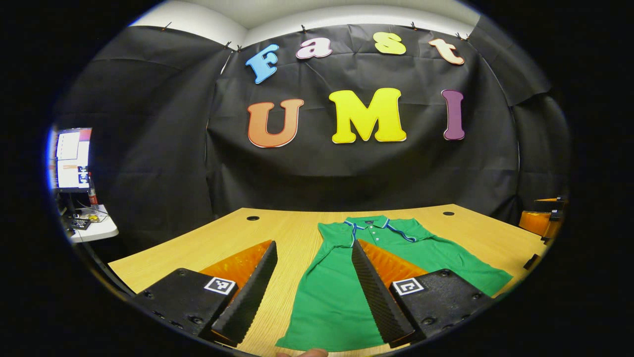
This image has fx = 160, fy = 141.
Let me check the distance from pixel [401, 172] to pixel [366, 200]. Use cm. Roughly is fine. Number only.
21

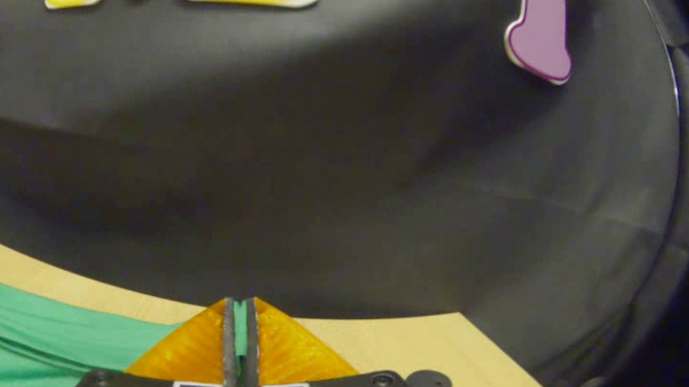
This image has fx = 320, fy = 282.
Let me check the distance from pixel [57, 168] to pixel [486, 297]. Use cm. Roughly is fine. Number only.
58

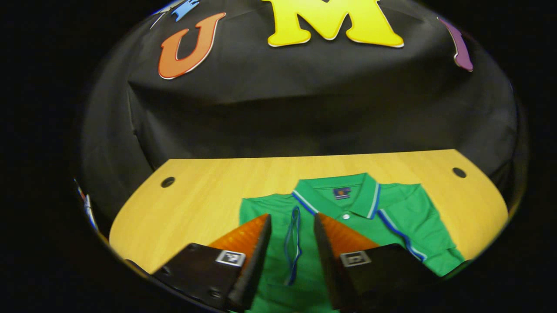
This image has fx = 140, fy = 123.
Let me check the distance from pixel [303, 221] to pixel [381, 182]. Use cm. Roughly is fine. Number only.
19

